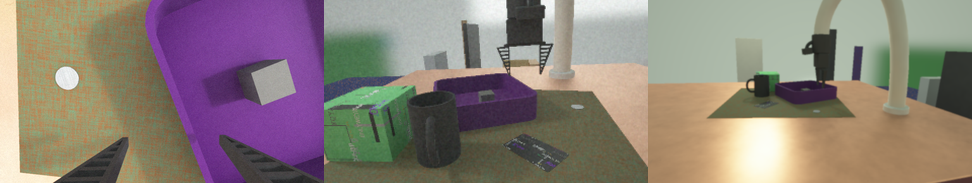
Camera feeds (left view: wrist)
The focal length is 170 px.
Before approaching the coin at column 67, row 77, the arm must first move 11.3cm to the left and 4.4cm up.
The arm's lateral step to align the jaws with the cube at column 266, row 81 is 8.6cm to the right.
The forward distance from the fingertips along the tool axis to the cube at column 266, row 81 is 2.9cm.
The arm's lateral step to align the jaws with the bin at column 214, row 86 is 5.0cm to the right.
